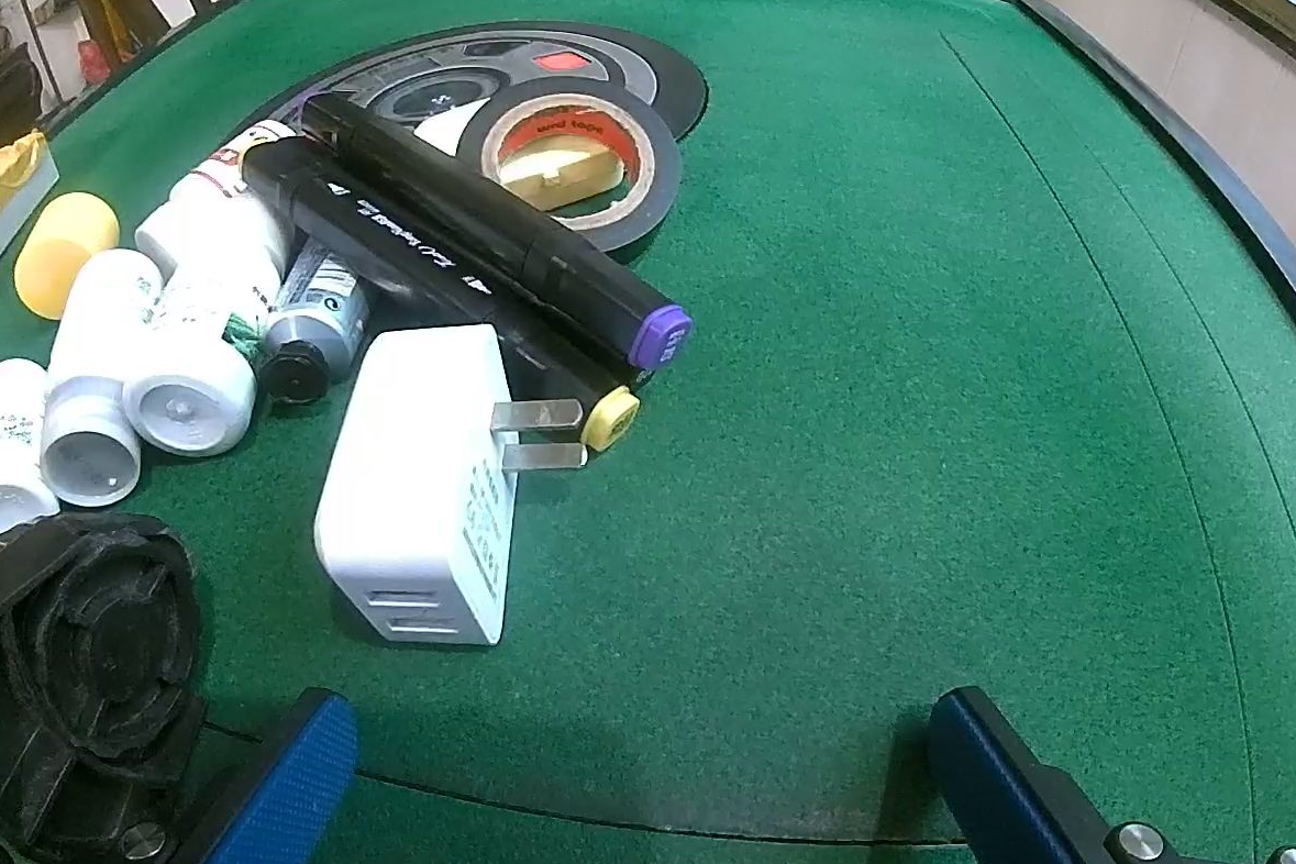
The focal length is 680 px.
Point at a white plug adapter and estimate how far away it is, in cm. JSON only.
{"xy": [413, 522], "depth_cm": 8.9}
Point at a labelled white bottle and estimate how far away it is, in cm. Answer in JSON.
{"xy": [90, 458], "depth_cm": 12.4}
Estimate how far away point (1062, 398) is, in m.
0.16
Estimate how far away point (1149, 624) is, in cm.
12.1
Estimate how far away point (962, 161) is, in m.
0.23
